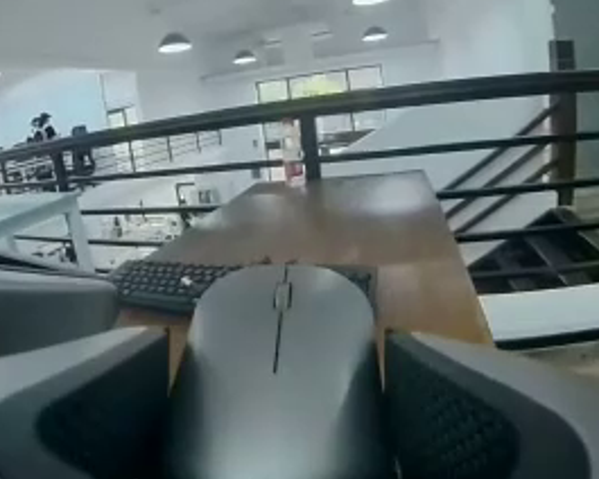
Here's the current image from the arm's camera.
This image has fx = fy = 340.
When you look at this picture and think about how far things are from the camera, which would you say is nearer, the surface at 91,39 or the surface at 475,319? the surface at 475,319
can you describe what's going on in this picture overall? a gripper is over a brown wooden table, with a grey computer mouse between its fingers and a black keyboard just behind. past the table there's a black metal railing, and beyond it a bright, white-walled room with big windows and hanging lamps.
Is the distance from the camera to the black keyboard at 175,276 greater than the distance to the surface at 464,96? nope
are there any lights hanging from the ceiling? yes, there are a few
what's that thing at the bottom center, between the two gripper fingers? it's a grey computer mouse with a scroll wheel.
